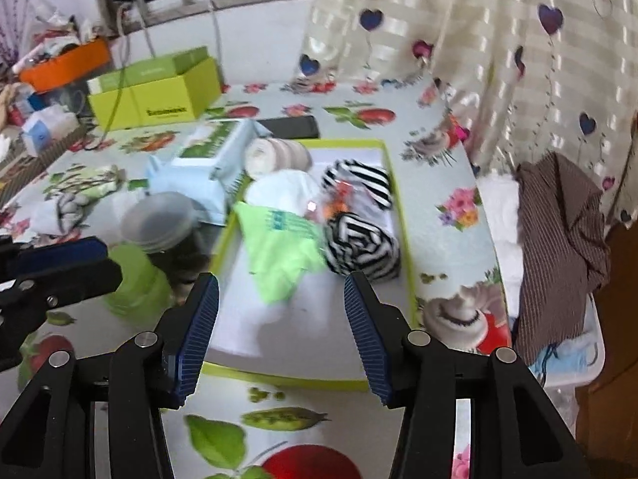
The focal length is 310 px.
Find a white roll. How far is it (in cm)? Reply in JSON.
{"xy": [277, 156], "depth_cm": 31.1}
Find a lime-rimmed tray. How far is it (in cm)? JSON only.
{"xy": [400, 210], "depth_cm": 26.0}
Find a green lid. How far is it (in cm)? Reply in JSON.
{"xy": [136, 277], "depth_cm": 20.5}
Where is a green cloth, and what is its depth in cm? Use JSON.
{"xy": [280, 245], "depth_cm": 26.4}
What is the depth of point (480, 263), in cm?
22.3
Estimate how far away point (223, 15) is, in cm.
59.1
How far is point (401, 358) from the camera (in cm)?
7.0
